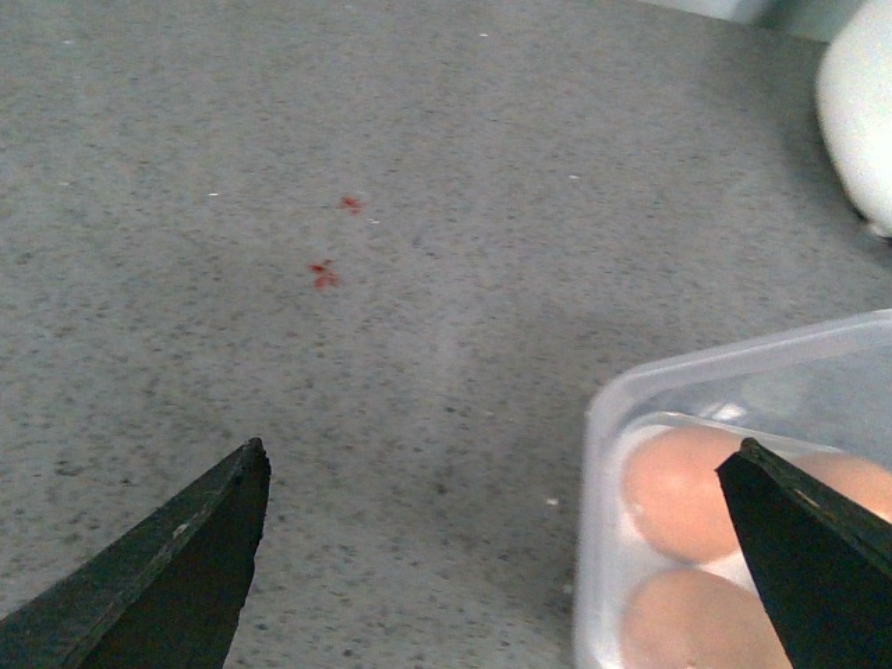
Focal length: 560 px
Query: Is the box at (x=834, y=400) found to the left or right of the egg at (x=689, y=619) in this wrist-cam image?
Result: Right.
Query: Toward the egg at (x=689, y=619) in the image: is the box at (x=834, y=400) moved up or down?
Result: Down.
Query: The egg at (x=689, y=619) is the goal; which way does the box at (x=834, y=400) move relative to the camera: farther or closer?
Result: Closer.
